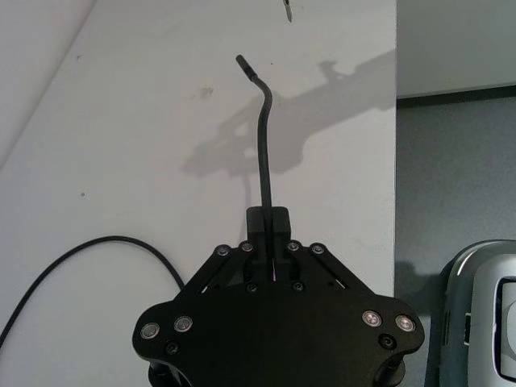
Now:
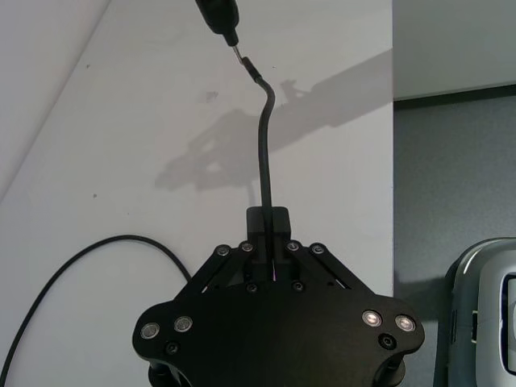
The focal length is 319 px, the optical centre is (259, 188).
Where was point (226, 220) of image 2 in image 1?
[220, 223]
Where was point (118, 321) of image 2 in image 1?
[105, 326]
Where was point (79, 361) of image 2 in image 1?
[63, 369]
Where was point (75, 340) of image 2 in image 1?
[60, 346]
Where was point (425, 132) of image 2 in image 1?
[422, 132]
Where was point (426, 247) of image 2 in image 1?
[420, 248]
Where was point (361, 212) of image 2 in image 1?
[360, 218]
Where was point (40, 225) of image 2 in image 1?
[26, 223]
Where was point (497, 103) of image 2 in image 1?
[494, 104]
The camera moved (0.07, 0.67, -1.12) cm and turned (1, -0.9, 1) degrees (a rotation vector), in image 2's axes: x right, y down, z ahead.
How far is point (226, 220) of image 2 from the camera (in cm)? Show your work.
Match in image 1: (220, 223)
Lens distortion: small
With the camera's turn undone = (220, 223) rotated by (-1, 0.9, -1) degrees = (226, 229)
Shift in y = 229 - 220 = 9 px, too small to triangulate
Estimated depth ~ 29.7 cm
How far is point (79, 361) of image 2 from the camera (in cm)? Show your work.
Match in image 1: (63, 369)
Lens distortion: small
With the camera's turn undone = (63, 369) rotated by (-1, 0.9, -1) degrees = (71, 378)
Shift in y = 378 - 361 = 17 px
Pixels from centre = 378 - 188 = 190 px
Depth = (focal length * move down - pixels from centre * move ahead) / shift = (319 * 0.67 - 190 * (-1.12)) / 17 = (213.73 - (-212.8)) / 17 = 426.53 / 17 = 25.1 cm
